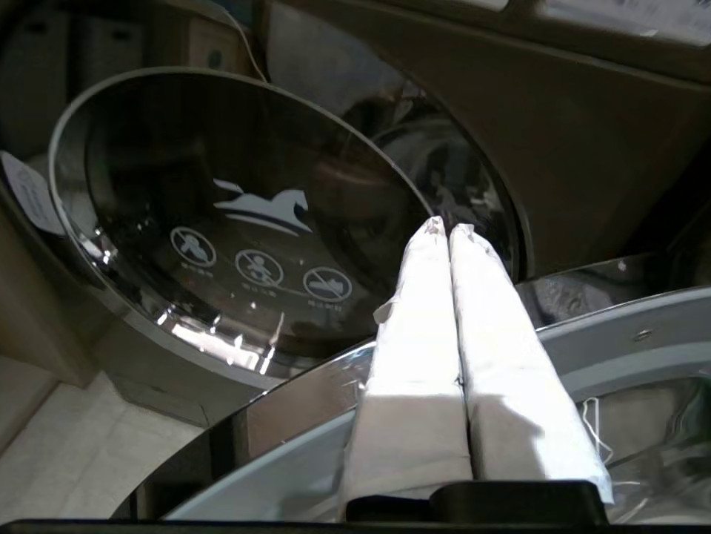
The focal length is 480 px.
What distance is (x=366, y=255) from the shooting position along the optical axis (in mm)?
513

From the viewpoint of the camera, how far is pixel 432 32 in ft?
1.01

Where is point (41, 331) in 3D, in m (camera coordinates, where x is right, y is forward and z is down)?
(-0.535, 0.879, 0.110)

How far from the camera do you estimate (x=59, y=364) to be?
993 mm

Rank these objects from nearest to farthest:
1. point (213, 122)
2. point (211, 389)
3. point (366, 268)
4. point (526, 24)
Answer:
point (526, 24)
point (213, 122)
point (366, 268)
point (211, 389)

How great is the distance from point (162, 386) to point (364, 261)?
579mm

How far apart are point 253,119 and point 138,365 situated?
0.62 meters

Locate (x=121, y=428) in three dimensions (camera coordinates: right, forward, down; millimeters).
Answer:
(-468, 1014, 325)

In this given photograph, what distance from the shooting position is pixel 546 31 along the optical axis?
0.29m

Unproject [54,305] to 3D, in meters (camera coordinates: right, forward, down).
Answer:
(-0.465, 0.796, 0.060)

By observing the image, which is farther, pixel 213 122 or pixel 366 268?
pixel 366 268

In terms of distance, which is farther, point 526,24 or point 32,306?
point 32,306

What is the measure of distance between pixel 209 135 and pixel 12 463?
87.9 centimetres

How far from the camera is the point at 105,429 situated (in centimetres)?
101.0

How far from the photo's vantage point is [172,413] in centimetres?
102.1

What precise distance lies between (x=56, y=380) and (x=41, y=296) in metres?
0.37

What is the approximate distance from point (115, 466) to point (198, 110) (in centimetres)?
82.2

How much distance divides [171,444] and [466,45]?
3.121ft

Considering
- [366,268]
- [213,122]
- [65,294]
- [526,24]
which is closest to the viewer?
[526,24]

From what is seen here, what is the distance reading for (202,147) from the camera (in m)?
0.45

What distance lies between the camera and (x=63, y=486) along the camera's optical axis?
93.9cm

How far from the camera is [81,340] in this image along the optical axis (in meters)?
0.89

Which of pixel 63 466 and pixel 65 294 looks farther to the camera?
pixel 63 466
